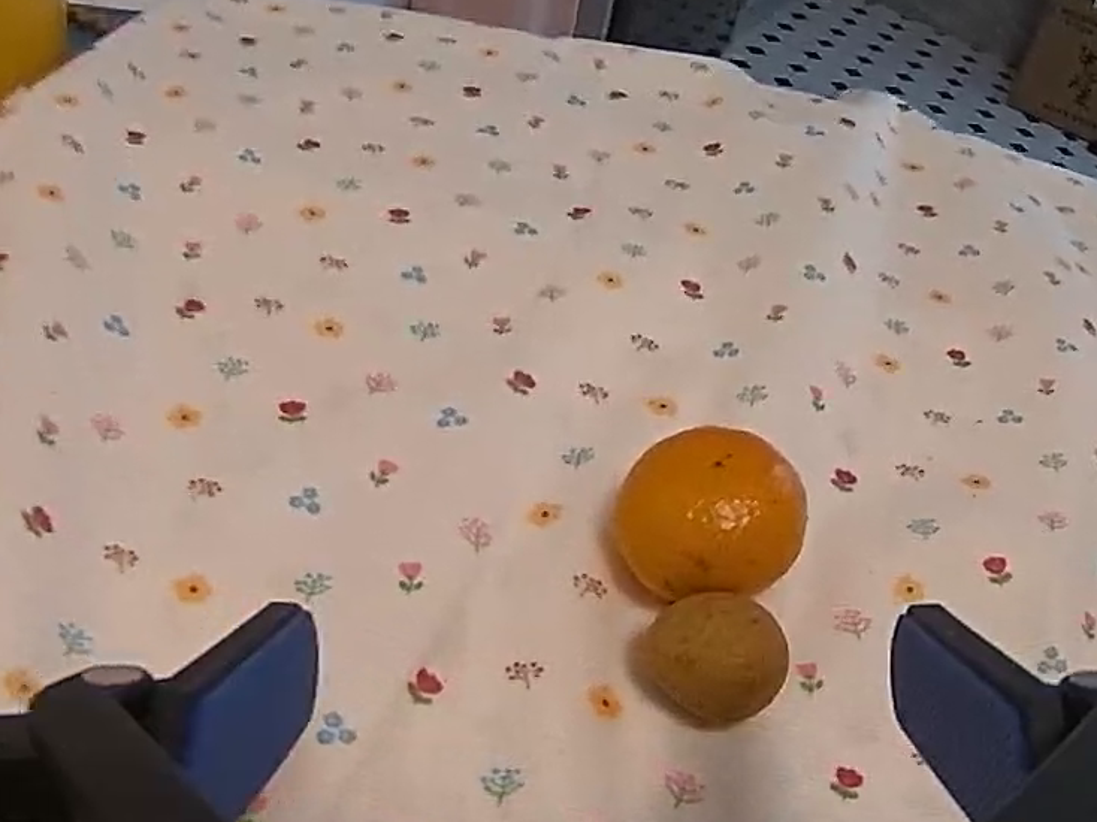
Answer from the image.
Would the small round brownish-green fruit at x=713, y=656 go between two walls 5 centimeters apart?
Yes
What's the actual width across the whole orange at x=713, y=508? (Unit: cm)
4.0
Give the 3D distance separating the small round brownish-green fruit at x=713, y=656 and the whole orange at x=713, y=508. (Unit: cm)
3.2
